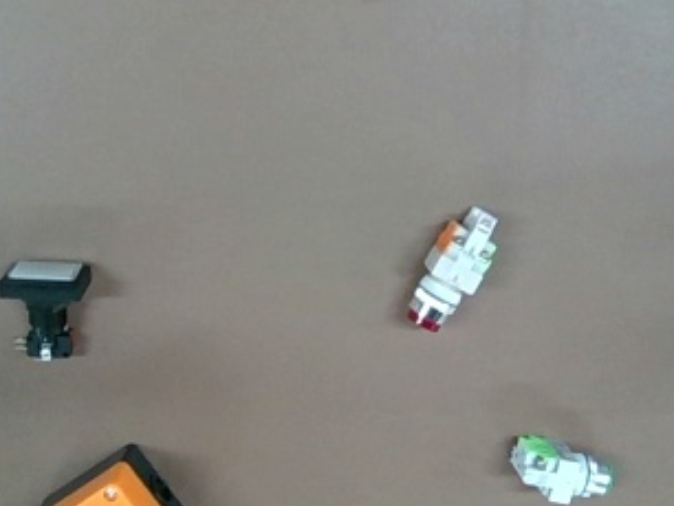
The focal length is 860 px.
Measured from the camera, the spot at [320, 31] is 53.0 centimeters away.
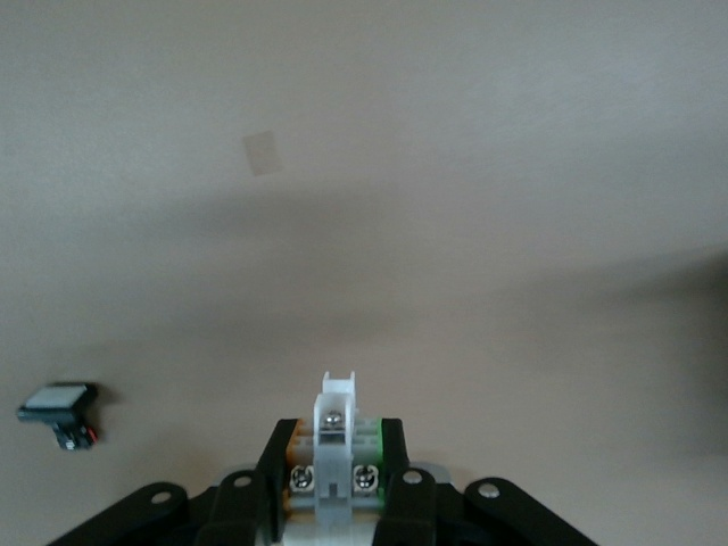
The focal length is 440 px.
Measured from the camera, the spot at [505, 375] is 36.8 centimeters away.
